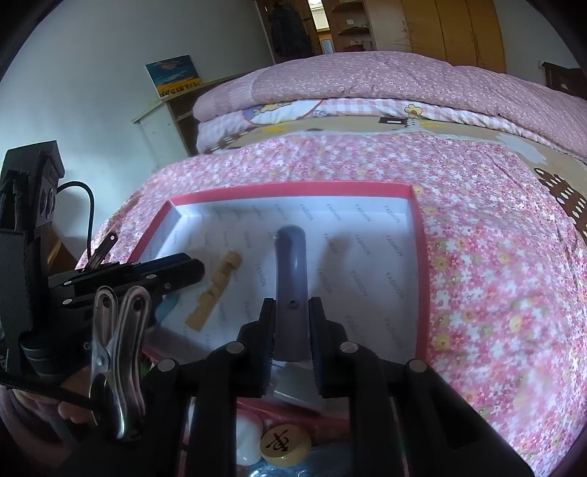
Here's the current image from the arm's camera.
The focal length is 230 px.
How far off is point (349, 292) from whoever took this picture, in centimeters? about 16 cm
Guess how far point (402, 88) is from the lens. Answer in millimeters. about 432 mm
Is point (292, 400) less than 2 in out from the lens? no
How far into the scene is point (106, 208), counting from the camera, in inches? about 41 in
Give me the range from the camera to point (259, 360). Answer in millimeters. about 74 mm
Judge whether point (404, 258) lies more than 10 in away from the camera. no
